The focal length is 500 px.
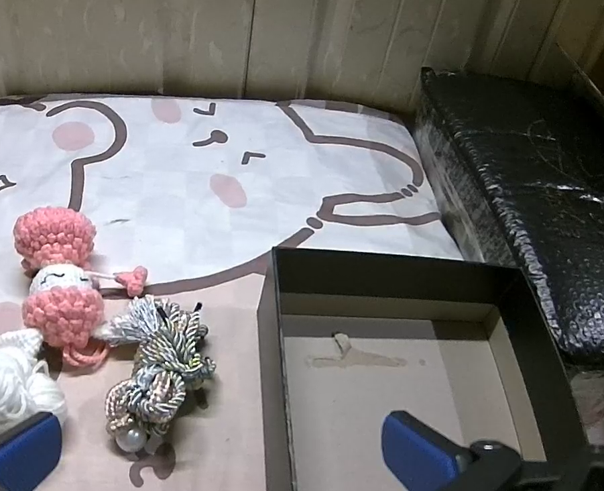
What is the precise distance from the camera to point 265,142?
500mm

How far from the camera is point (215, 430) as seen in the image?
293mm

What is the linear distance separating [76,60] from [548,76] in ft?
1.867

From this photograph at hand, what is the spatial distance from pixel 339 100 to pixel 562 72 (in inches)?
11.95

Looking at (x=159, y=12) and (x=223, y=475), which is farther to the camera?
(x=159, y=12)

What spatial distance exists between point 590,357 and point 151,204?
0.376 metres

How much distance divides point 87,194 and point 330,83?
0.302 meters

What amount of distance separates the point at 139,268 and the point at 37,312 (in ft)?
0.293

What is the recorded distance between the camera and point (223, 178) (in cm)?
45.6

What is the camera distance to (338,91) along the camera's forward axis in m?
0.568

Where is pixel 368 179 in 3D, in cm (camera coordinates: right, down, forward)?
(6.7, -6.6, 49.6)

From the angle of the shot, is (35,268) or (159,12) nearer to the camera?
(35,268)

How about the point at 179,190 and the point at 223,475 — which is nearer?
the point at 223,475

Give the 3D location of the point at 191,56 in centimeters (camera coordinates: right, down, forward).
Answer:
(-11.4, -20.7, 50.7)

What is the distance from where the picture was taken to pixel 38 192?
15.85 inches

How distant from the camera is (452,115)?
476 millimetres

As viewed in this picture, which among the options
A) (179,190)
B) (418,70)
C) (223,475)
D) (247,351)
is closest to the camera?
(223,475)

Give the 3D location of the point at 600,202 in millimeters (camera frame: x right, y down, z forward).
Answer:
(290, -47, 419)

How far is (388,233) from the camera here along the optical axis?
0.448 meters

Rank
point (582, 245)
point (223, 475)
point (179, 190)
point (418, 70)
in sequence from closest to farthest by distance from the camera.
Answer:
point (223, 475), point (582, 245), point (179, 190), point (418, 70)

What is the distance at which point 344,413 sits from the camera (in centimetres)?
31.9

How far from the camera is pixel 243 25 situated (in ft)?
1.604

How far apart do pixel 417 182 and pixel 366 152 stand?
0.063m
